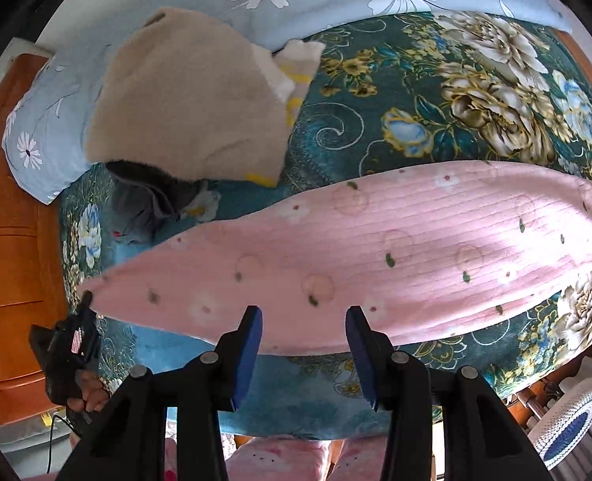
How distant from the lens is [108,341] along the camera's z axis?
54.4 cm

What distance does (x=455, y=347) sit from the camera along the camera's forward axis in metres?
0.269

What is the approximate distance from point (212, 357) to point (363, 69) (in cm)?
43.6

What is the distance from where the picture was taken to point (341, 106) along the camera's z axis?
1.096 feet

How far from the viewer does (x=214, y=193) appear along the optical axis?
40.4cm

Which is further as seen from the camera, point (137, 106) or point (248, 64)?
point (248, 64)

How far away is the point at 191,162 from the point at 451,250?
1.201 feet

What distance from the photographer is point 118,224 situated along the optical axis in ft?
1.327

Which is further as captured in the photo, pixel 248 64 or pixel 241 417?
pixel 241 417

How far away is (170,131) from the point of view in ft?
0.935

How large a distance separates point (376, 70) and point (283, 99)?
16.6 centimetres

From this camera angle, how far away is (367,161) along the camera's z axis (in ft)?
1.058

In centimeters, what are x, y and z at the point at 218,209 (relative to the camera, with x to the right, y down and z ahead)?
(-13.3, -5.4, 40.1)

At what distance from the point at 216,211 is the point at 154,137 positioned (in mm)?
169

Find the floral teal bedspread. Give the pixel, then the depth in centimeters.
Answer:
(401, 97), 30.5 centimeters

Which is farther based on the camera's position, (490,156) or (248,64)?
(248,64)

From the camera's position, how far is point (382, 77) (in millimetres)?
313

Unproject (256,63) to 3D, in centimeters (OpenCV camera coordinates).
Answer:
(-6.8, -29.8, 32.4)
